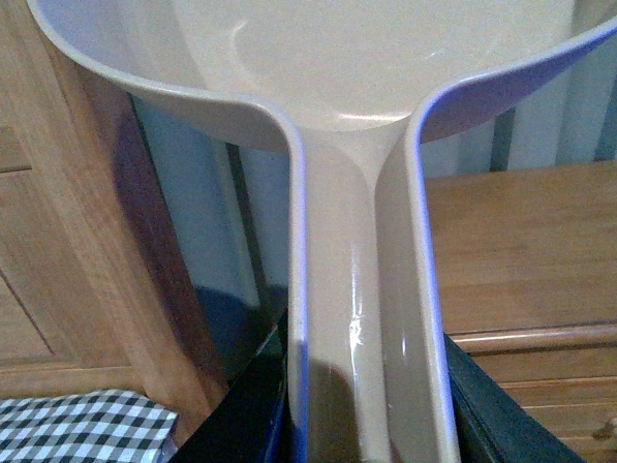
The picture puts the dustpan near 359,288 at a depth of 10 cm.
The range from the camera to the spot at pixel 535,215 is 62 cm.
Of the spot at pixel 91,124 and the spot at pixel 388,318, the one farther from the camera is the spot at pixel 91,124.
